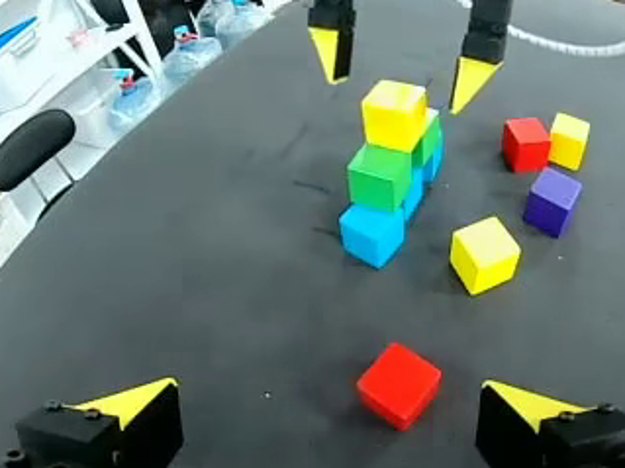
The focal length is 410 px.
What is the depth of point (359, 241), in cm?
25.7
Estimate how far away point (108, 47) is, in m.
1.29
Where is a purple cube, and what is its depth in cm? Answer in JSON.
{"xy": [553, 196], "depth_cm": 24.1}
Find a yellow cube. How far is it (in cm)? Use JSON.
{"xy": [484, 247], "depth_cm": 22.7}
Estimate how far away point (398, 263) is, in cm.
26.6
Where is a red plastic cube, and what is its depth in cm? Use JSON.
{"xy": [400, 382], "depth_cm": 18.7}
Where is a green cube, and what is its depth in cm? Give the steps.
Position in the image: (379, 173)
Edges: (372, 206), (385, 149)
Span in pixels = √((385 − 372)² + (206 − 149)²) = 58 px
Real span ≈ 3.6 cm
Depth = focal length × real span / span in pixels = 410 × 3.6 / 58 = 25.4 cm
